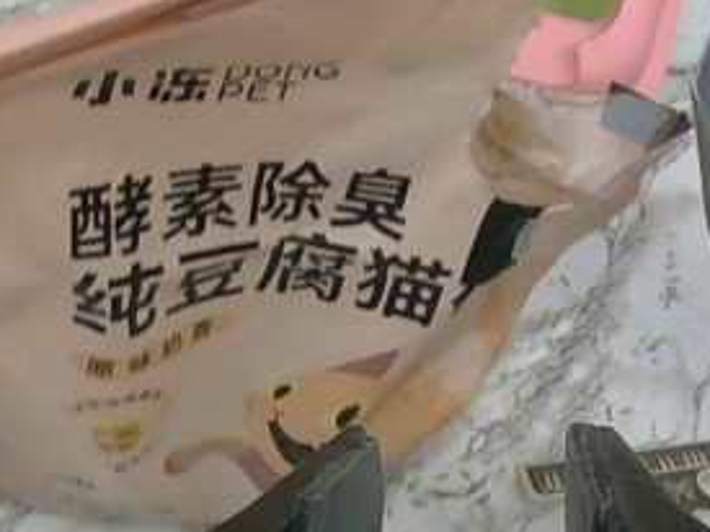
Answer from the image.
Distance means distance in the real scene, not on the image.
How much is the distance from point (277,145) to point (311,189)? Answer: I get 2.0 cm.
Camera distance of point (293,520)? Answer: It's roughly 10.3 cm from the lens.
What's the distance between point (293,520) and point (453,52)? Answer: ~20.2 cm
Is point (595,290) in front of point (311,189), as seen from the camera? Answer: No
Looking at this photo, what's the depth of point (597,73)? Answer: About 46.6 cm.
Please compare point (277,145) and point (605,453) and say which is nearer to the camera. Answer: I'd say point (605,453).
Point (453,52) closer than 40 cm to the lens? Answer: Yes
